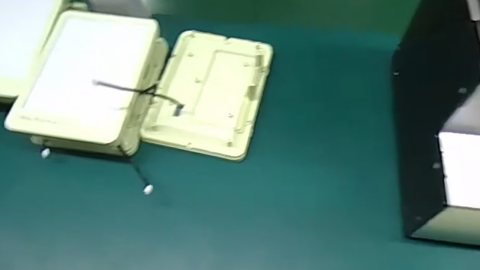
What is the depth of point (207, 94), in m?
0.368
